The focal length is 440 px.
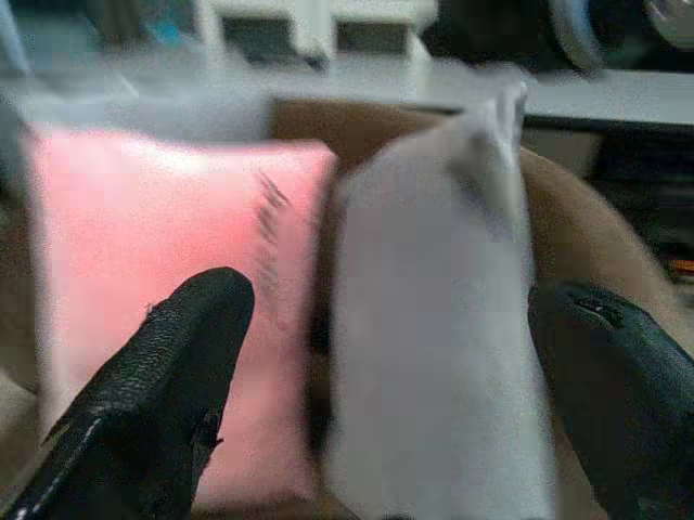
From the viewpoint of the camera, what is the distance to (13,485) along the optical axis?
51 millimetres

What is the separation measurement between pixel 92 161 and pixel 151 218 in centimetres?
8.3

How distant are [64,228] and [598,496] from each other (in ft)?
1.531

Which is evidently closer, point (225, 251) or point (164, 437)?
point (164, 437)

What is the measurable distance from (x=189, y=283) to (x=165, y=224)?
351 millimetres

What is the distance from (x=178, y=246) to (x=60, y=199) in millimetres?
125

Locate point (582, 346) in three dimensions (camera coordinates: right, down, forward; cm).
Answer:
(4.1, 1.6, 7.9)

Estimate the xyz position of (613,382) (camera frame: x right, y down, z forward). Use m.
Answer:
(0.042, 0.020, 0.071)

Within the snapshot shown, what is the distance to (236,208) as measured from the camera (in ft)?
1.365

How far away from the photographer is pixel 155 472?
62 millimetres

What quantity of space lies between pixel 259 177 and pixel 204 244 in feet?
0.278

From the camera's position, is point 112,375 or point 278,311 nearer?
point 112,375

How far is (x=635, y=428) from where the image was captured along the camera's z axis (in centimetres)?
6.6

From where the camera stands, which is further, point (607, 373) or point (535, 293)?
point (535, 293)

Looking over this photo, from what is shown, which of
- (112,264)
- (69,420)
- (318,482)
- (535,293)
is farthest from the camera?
(318,482)

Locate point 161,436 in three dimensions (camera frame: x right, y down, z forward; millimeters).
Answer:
(-27, 25, 62)

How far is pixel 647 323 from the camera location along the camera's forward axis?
7.4 centimetres

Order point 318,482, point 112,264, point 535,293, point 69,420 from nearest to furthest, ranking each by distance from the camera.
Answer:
point 69,420
point 535,293
point 112,264
point 318,482

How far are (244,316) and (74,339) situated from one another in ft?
1.354

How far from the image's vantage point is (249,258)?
41.6 centimetres

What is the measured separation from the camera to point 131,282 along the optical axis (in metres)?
0.402

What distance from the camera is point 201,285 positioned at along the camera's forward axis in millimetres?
83

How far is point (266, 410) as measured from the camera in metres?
0.441
